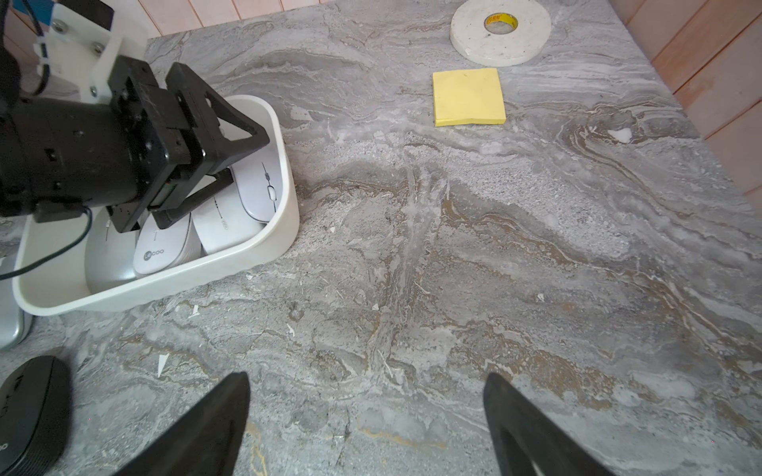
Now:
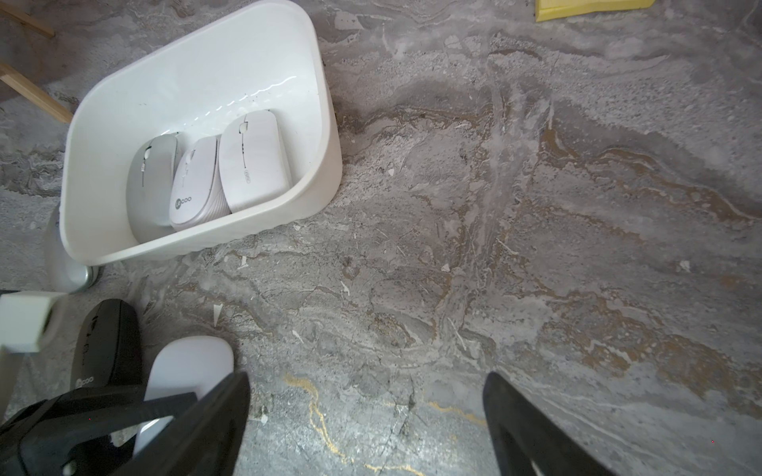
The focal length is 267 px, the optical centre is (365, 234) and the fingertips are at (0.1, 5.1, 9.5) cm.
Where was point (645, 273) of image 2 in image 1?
[516, 304]
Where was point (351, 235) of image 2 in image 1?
[297, 282]
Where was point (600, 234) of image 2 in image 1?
[485, 276]
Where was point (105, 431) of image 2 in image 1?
out of view
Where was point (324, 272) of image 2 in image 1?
[272, 316]
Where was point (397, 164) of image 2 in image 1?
[337, 223]
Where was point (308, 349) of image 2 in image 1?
[253, 391]
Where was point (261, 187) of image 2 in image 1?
[234, 234]
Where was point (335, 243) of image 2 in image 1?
[283, 290]
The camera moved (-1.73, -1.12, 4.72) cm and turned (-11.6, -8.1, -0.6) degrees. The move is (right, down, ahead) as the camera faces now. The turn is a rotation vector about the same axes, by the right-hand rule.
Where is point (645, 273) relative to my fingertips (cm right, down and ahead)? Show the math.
In image 1: (516, 304)
Lens distortion: small
Corrected for the turn = (516, 304) rotated by (11.6, 8.1, 0.6) degrees = (564, 254)
Shift in x = 564 - 645 = -81 px
Pixels from centre = 564 - 365 = 199 px
Depth = (focal length * move right - pixels from centre * move ahead) / shift = (267 * (-1.73) - 199 * 4.72) / (-81) = (-461.91 - 939.28) / (-81) = -1401.19 / (-81) = 17.3 cm
Right of the camera ~ 18.3 cm
Down from the camera ~ 2.4 cm
Offset = (right, down, depth) - fingertips = (18.3, 2.4, 17.3) - (0.1, 5.1, 9.5) = (18.2, -2.7, 7.8) cm
Would closing now pinch that exact spot? no
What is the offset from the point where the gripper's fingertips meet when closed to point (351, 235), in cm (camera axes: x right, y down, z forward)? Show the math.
In image 1: (297, 282)
Lens distortion: small
Corrected for the turn = (297, 282) rotated by (11.6, 8.1, 0.6) degrees = (337, 226)
Shift in x = 337 - 351 = -14 px
Pixels from centre = 337 - 365 = -28 px
Depth = (focal length * move right - pixels from centre * move ahead) / shift = (267 * (-1.73) - (-28) * 4.72) / (-14) = (-461.91 - (-132.16)) / (-14) = -329.75 / (-14) = 23.6 cm
Right of the camera = (x - centre x) * depth / focal length = (351 - 365) * 23.6 / 267 = -1.2 cm
Down from the camera = (y - centre y) * depth / focal length = (235 - 234) * 23.6 / 267 = 0.1 cm
Offset = (right, down, depth) - fingertips = (-1.2, 0.1, 23.6) - (0.1, 5.1, 9.5) = (-1.3, -5.0, 14.1) cm
Would closing now pinch that exact spot? no
